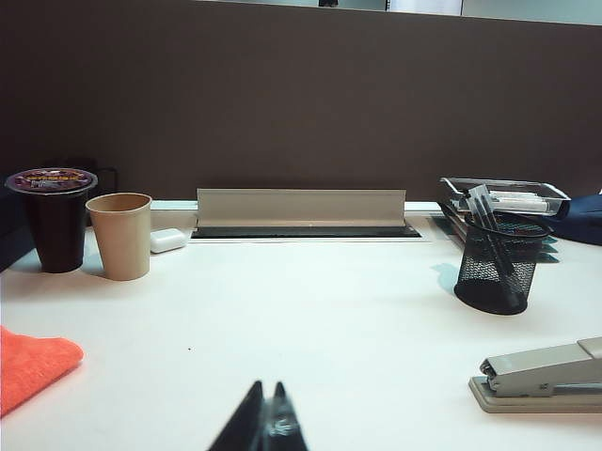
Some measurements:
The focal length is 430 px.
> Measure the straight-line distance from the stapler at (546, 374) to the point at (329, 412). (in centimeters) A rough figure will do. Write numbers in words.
eighteen centimetres
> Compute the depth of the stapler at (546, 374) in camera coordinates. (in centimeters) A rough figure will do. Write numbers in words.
thirty-five centimetres
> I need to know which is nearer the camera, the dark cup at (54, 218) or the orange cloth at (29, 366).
the orange cloth
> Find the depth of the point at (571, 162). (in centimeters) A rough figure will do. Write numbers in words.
eighty-three centimetres
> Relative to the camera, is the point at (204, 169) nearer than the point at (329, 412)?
nope
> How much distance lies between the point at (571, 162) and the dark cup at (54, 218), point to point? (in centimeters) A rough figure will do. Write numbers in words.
eighty-eight centimetres
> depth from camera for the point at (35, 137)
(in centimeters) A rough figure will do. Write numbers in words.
seventy centimetres
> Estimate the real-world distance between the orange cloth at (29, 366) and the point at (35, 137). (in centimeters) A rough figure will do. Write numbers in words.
forty-eight centimetres
